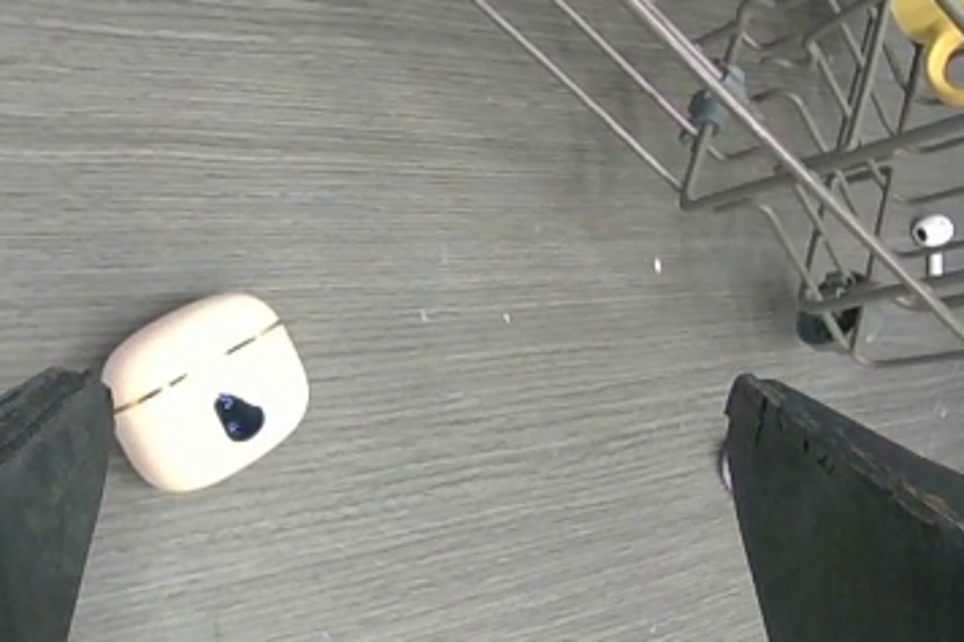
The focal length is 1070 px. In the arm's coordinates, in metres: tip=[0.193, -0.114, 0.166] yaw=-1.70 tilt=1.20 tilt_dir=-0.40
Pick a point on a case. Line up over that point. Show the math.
Case: pixel (209, 394)
Where the gripper would land: (78, 453)
Offset right in the picture: about 0.025 m
Offset up in the picture: about 0.014 m
Picture right, in the arm's axes = (cos(yaw), sin(yaw)) = (cos(-1.70), sin(-1.70)) = (-0.129, -0.992)
Picture up, in the arm's axes = (-sin(yaw), cos(yaw)) = (0.992, -0.129)
Move = offset right * picture right + offset up * picture up = 0.025 * (-0.129, -0.992) + 0.014 * (0.992, -0.129) = (0.011, -0.027) m
New position = tip + move = (0.193, -0.114) + (0.011, -0.027) = (0.204, -0.141) m
Length of the move = sqrt(0.011^2 + (-0.027)^2) = 0.029 m
Lined up before moving (within 0.02 m)? 0.029 >= 0.02, so no
